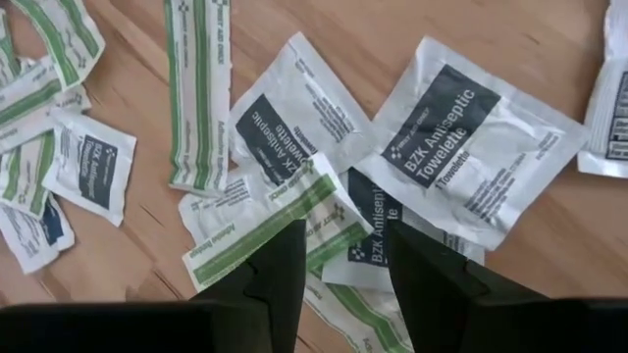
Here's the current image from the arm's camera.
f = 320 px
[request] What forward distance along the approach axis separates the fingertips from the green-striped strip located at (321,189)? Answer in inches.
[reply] 0.6 inches.
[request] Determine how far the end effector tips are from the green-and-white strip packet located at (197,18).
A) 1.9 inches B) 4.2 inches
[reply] B
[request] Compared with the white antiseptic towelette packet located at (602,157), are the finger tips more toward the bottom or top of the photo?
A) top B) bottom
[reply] B
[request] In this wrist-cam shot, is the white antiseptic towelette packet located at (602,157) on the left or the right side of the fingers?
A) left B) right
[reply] B
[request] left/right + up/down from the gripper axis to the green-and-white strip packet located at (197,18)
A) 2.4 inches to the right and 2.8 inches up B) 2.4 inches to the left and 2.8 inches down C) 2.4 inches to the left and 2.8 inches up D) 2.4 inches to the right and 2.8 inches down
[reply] C
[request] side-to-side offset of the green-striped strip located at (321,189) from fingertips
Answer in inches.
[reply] 0.4 inches to the left.
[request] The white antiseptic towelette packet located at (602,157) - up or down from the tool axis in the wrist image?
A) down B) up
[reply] B
